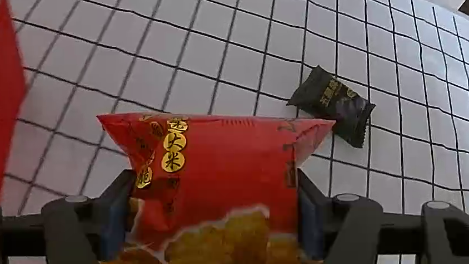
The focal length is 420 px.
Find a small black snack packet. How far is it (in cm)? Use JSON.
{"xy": [322, 96], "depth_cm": 35.1}
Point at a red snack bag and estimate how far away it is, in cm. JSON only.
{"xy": [214, 194], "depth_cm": 12.3}
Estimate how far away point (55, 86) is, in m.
0.331
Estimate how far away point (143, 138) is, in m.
0.136
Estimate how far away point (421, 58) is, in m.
0.450
